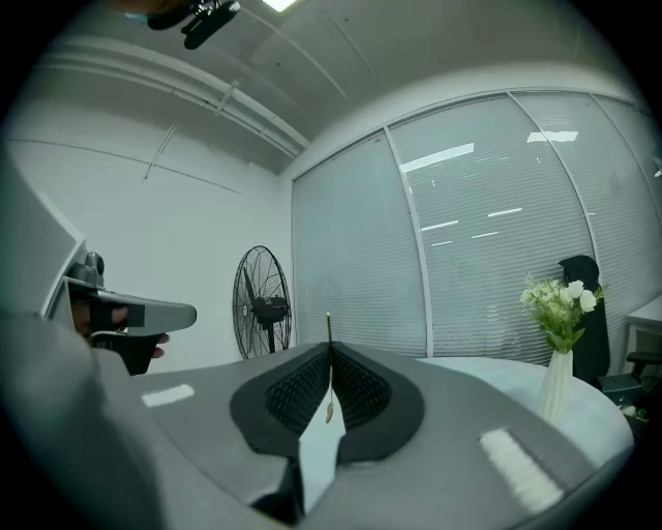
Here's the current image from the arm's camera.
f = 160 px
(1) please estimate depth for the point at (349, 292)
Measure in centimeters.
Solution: 106.2
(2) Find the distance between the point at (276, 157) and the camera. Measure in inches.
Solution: 72.7
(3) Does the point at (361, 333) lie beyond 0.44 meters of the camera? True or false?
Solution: true
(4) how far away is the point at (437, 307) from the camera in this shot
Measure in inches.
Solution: 28.3
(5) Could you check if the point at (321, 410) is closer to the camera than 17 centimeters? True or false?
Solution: false
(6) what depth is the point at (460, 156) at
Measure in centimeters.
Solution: 66.4
